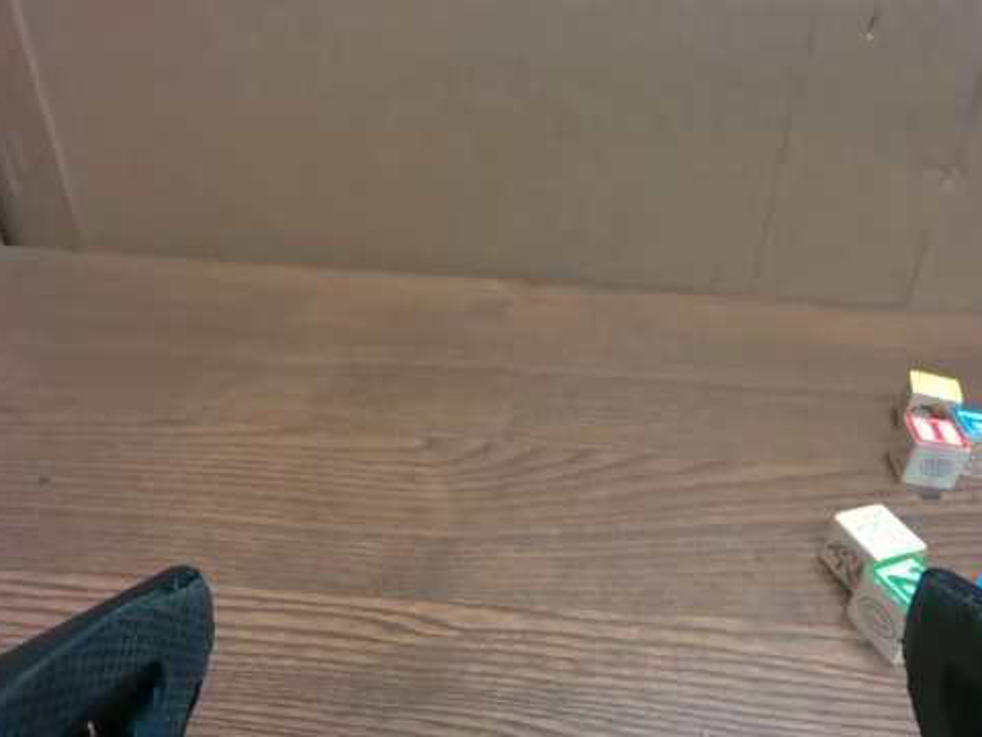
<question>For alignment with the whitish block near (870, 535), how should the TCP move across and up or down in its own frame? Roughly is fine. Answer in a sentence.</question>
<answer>Shift 15 cm right and 13 cm down.</answer>
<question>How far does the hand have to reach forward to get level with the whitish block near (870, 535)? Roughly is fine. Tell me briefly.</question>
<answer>About 17 cm along the axis.</answer>
